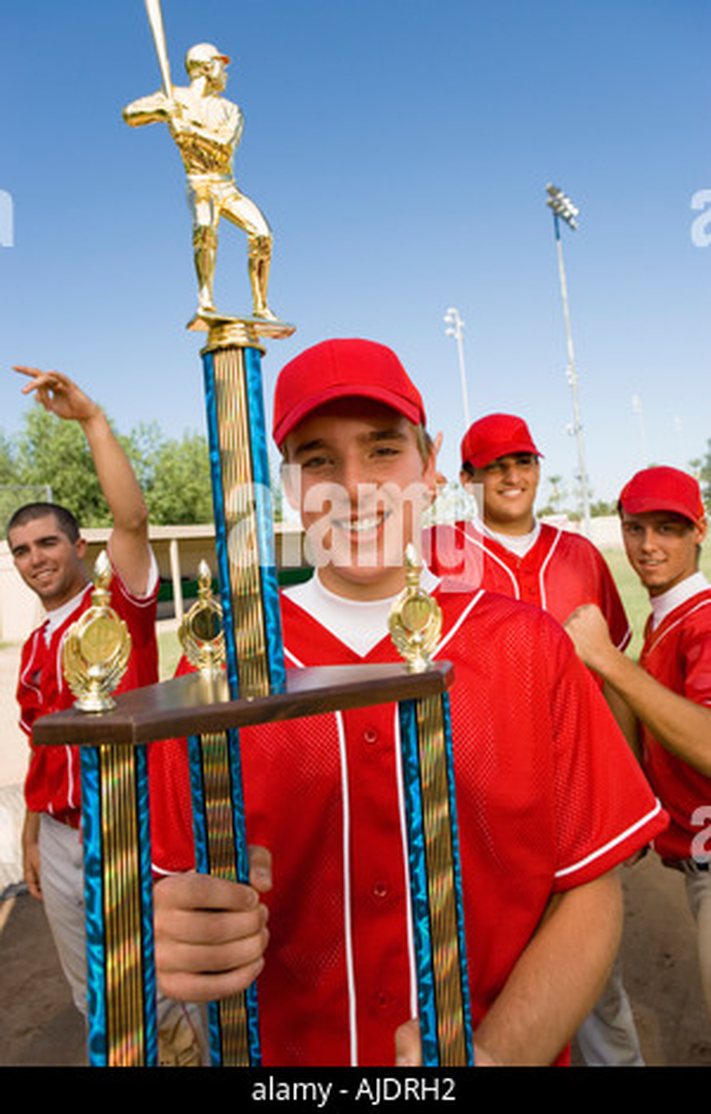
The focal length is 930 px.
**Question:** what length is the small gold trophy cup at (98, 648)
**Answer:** About 4.9 inches.

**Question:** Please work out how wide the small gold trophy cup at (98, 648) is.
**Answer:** About 2.0 inches.

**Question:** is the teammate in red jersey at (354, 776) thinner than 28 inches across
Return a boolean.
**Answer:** True

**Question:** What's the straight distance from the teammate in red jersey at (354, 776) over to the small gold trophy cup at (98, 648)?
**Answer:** Roughly 14.5 inches.

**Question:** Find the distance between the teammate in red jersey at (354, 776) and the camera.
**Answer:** It's roughly 38.9 inches from the lens.

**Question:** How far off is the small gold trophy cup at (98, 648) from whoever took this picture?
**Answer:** Depth: 28.5 inches.

